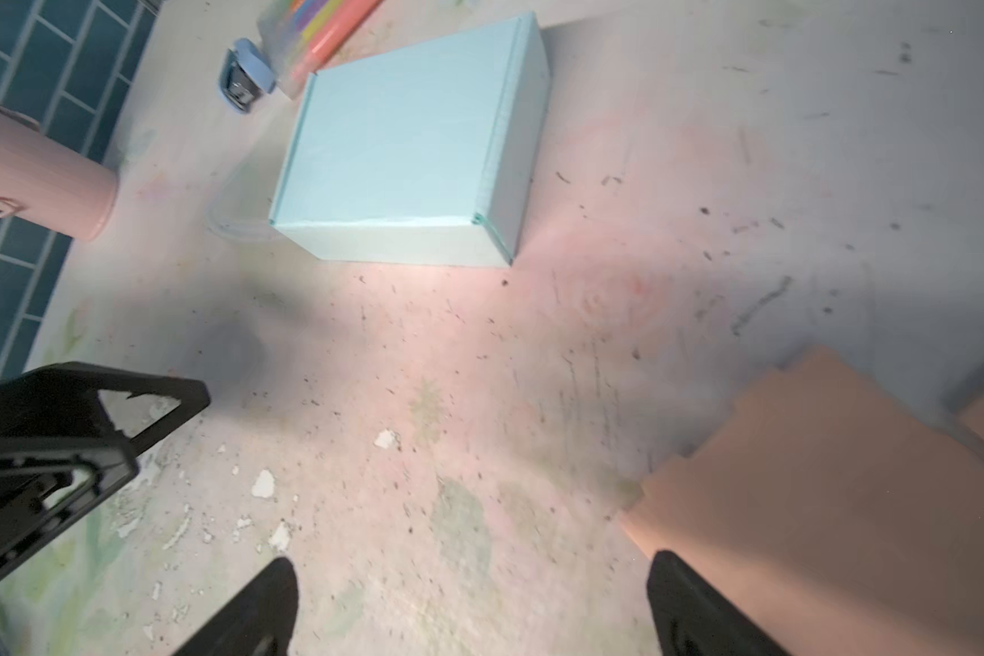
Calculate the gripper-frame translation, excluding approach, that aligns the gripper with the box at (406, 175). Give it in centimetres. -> 2.8 cm left, 7.6 cm up
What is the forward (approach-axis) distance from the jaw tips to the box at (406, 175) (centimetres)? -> about 15.6 cm
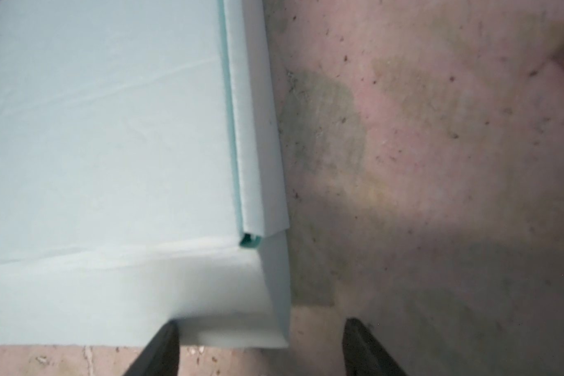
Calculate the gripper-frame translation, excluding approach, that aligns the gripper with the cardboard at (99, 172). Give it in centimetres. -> 5.0 cm left, 4.8 cm up
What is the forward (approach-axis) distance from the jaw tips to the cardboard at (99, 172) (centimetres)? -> about 1.9 cm
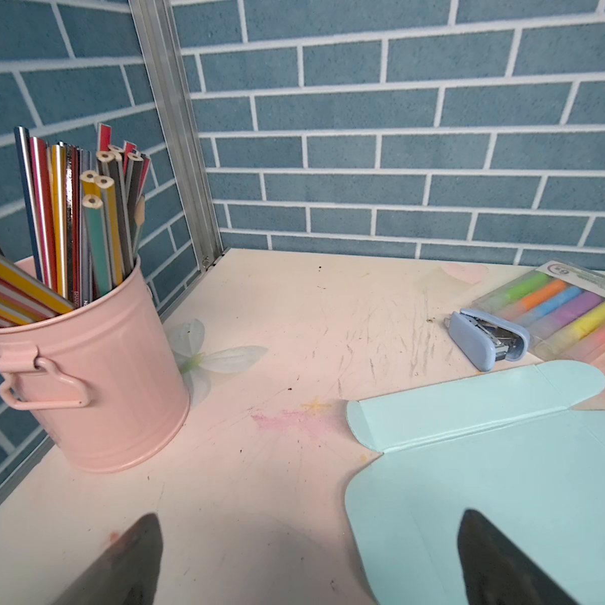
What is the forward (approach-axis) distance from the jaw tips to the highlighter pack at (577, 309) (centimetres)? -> about 22.4 cm
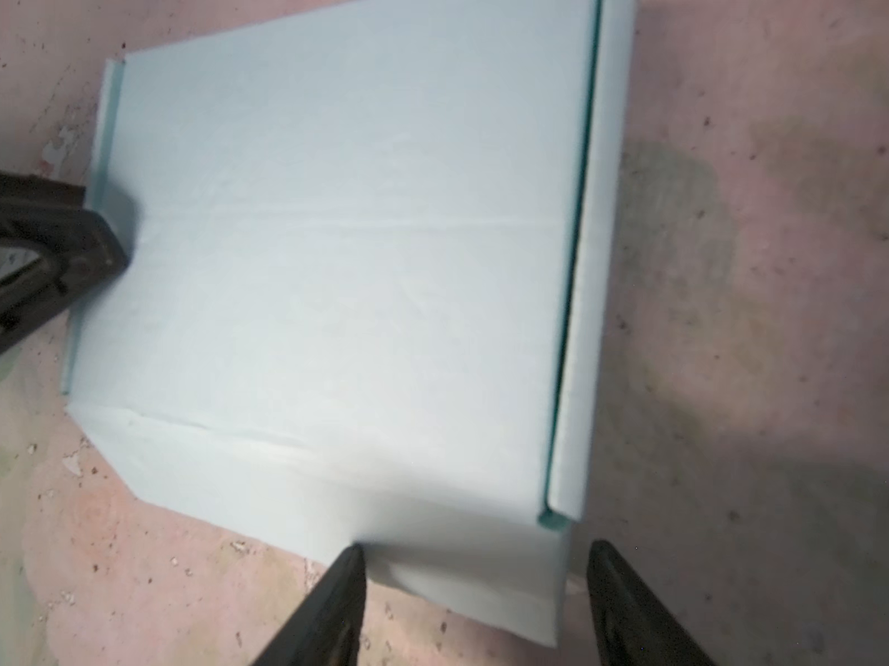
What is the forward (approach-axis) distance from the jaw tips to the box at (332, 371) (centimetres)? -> about 1.0 cm
